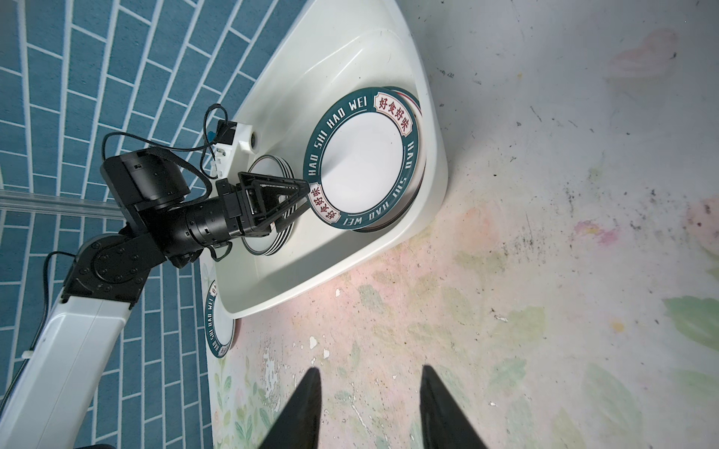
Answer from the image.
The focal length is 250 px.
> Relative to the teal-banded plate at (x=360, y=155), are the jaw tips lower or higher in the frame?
Lower.
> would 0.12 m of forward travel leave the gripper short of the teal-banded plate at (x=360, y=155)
Yes.
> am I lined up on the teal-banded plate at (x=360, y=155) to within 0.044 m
Yes.
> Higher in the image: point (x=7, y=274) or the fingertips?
Point (x=7, y=274).
